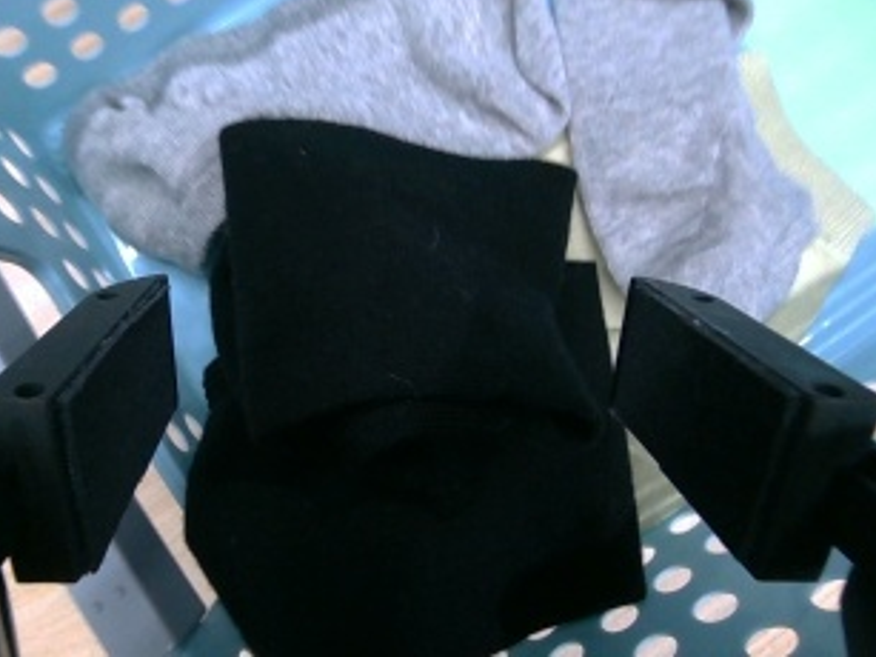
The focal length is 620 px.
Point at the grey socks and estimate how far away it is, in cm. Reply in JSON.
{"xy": [552, 107], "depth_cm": 17.9}
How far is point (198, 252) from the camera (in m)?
0.171
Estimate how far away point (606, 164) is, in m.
0.176
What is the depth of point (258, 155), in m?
0.137
